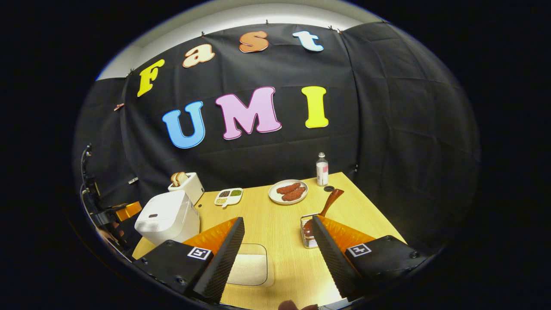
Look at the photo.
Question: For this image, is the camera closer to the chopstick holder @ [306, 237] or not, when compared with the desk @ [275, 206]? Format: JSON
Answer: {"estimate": true}

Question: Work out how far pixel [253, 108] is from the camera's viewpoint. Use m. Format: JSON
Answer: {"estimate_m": 0.743}

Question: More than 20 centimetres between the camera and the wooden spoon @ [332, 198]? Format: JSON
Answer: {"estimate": true}

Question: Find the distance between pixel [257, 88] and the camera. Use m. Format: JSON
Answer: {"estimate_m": 0.705}

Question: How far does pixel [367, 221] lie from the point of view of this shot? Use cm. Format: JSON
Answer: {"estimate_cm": 36.7}

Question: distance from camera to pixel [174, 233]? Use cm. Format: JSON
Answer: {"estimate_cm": 26.2}

